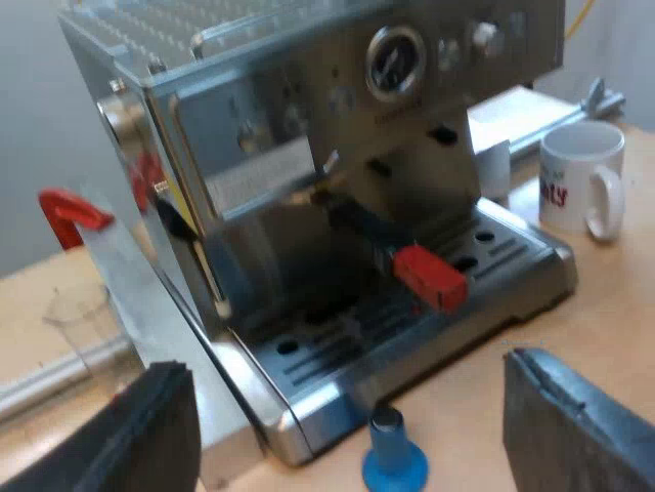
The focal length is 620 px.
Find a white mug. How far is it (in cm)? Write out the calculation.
Pixel: (583, 179)
Edges: (581, 231), (584, 121)
Size in the image = √((584 - 581)² + (231 - 121)²) = 110 px
True size ≈ 12.0 cm
Distance from the camera = focal length · true size / size in the image = 620 · 12.0 / 110 = 67.6 cm
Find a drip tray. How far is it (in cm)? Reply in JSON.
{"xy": [512, 256], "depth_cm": 57.2}
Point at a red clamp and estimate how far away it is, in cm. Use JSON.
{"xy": [72, 209], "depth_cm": 76.8}
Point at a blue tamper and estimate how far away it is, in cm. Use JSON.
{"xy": [394, 461], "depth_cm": 44.8}
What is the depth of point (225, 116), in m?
0.352
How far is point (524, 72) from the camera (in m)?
0.462
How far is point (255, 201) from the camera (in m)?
0.387
